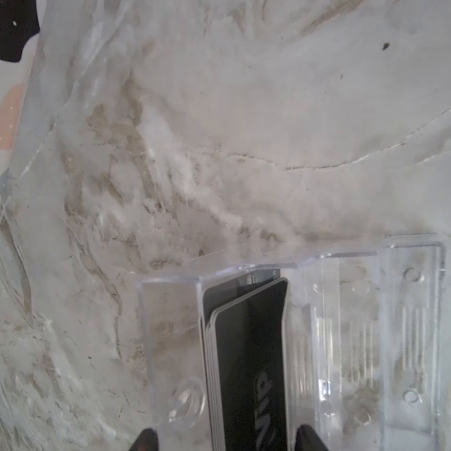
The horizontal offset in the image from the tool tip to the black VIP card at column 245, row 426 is 0.6 centimetres right.
